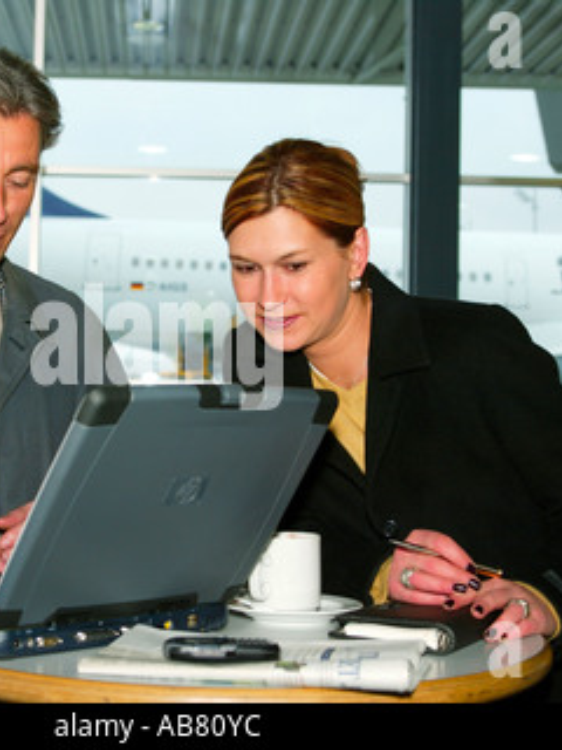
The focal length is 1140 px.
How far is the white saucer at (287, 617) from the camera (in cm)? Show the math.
Edge pixels: (229, 610), (362, 608)
True size ≈ 18.7 cm
Apparent size = √((362 − 229)² + (610 − 608)²) = 133 px
Distance from the camera = focal length × true size / apparent size = 1140 × 18.7 / 133 = 160.3 cm
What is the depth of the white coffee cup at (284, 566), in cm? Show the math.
Edge pixels: (283, 532), (283, 612)
True size ≈ 11.5 cm
Apparent size = 612 − 532 = 80 px
Distance from the camera = focal length × true size / apparent size = 1140 × 11.5 / 80 = 163.9 cm
